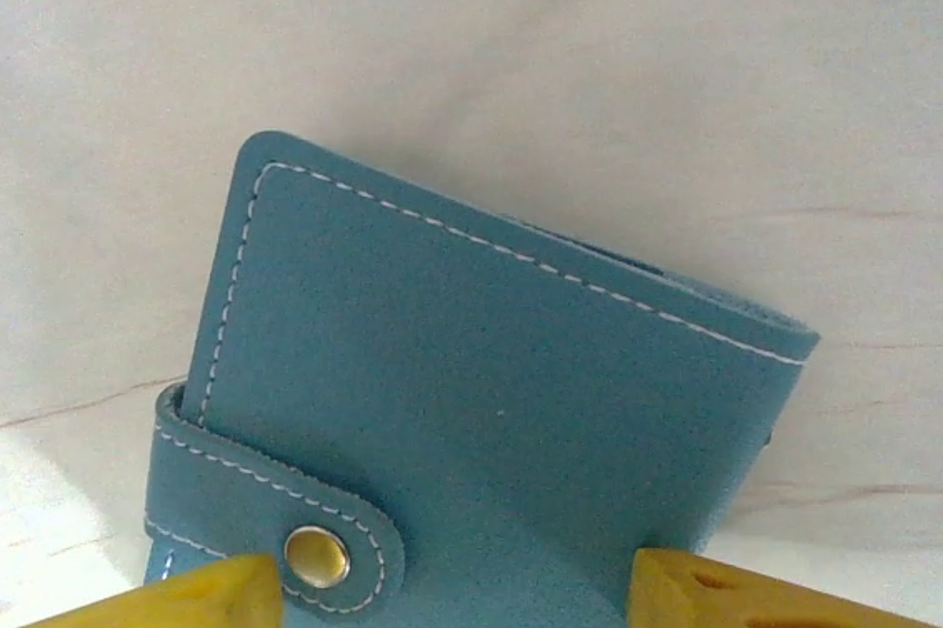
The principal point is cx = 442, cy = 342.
how far is the snap stud from the camera along each axis (x right, y up, z forward)? give three numbers in cm.
(-1.8, -3.1, 9.4)
